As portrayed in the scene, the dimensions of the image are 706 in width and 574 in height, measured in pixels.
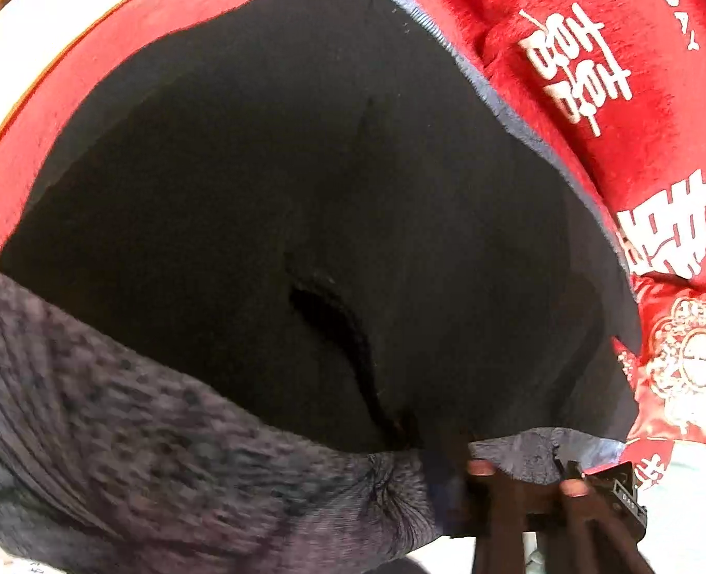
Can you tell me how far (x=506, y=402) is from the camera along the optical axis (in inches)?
5.84

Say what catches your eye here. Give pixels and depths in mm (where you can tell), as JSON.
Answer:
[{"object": "black pants", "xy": [266, 188], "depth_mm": 91}, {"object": "red blanket", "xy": [645, 125]}]

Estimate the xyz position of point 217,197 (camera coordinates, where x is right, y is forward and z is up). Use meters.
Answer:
(-0.038, 0.082, 0.026)

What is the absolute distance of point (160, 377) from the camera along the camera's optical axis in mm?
70

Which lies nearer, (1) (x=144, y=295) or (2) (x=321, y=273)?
(1) (x=144, y=295)

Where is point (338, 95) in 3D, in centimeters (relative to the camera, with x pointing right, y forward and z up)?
(-0.6, 11.1, 7.7)

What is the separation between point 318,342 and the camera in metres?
0.095

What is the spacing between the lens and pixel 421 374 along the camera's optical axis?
12.0cm

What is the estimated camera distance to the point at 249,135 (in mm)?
89

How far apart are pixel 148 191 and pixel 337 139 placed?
6.7cm

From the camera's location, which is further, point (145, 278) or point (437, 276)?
point (437, 276)

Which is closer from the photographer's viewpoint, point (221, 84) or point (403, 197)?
point (221, 84)

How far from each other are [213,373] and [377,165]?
0.093 metres

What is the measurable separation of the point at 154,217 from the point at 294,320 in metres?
0.050

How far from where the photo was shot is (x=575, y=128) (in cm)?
34.2

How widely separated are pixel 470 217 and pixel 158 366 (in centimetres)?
14.5

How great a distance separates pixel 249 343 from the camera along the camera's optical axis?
83 mm

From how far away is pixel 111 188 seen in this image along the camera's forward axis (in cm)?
6.7
